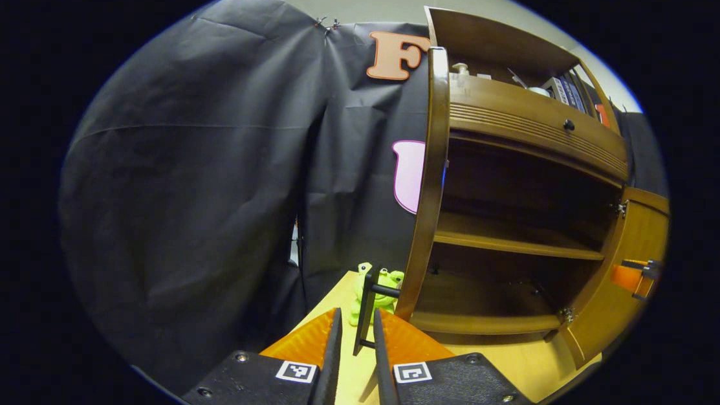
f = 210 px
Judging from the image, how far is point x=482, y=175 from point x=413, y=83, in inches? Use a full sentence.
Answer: Point x=413, y=83 lies at a distance from point x=482, y=175 of about 18.9 in.
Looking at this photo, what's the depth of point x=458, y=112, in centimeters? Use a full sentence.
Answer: Measured from the camera, point x=458, y=112 is 29.7 cm away.
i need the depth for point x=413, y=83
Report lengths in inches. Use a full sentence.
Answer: From the viewpoint of this photo, point x=413, y=83 is 26.8 in away.
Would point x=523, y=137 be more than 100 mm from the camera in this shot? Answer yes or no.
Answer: yes
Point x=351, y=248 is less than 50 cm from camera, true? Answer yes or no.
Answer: no
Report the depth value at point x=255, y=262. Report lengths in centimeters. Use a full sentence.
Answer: Point x=255, y=262 lies at roughly 49.6 cm from the camera.
